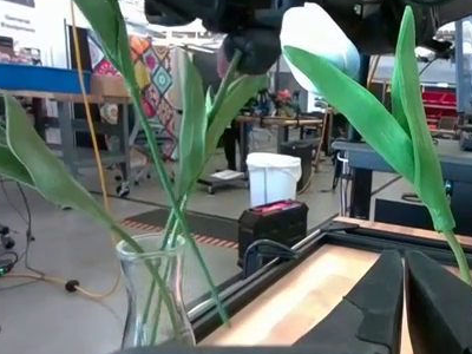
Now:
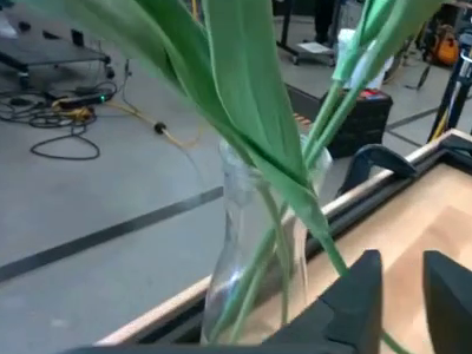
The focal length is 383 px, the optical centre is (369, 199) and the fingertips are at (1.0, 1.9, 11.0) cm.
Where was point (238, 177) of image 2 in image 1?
[130, 261]
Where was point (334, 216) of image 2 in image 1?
[227, 297]
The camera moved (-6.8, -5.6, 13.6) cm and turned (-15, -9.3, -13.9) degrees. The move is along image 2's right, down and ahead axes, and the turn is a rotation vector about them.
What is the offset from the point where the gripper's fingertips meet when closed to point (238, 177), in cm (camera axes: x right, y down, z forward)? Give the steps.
In image 1: (130, 261)
Lens distortion: small
With the camera's turn undone = (130, 261) rotated by (15, 9.3, 13.9) degrees = (211, 112)
Disparity in y = 112 - 177 = -65 px
Pixels from centre = 112 - 199 = -87 px
Depth = (focal length · move down - pixels from centre · move ahead) / disparity = (383 · (-5.6) - (-87) · 13.6) / (-65) = (-2144.8 - (-1183.2)) / (-65) = -961.6 / (-65) = 14.8 cm
Right of the camera = (x - centre x) · depth / focal length = (238 - 369) · 14.8 / 383 = -5.1 cm
Down from the camera = (y - centre y) · depth / focal length = (177 - 199) · 14.8 / 383 = -0.9 cm
From the fingertips = (right, down, depth) - fingertips = (-5.1, -0.9, 14.8) - (1.0, 1.9, 11.0) = (-6.1, -2.8, 3.8) cm
Is that point where the fingertips would close? no
